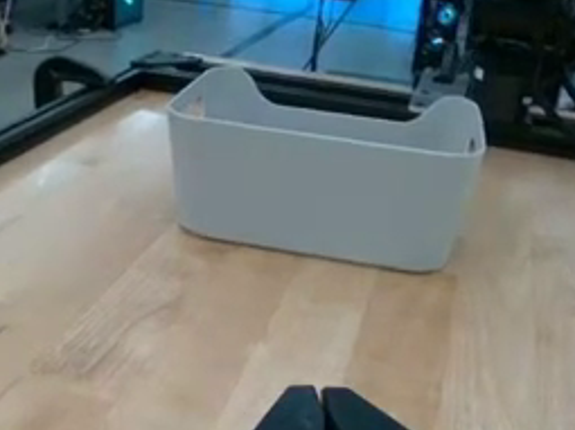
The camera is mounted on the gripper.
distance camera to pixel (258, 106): 562 mm
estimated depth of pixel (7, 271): 419 mm
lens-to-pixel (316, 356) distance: 374 mm
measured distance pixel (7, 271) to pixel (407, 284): 240 mm
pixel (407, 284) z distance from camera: 453 mm
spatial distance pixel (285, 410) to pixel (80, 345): 291 mm
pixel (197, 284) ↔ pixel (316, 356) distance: 93 mm
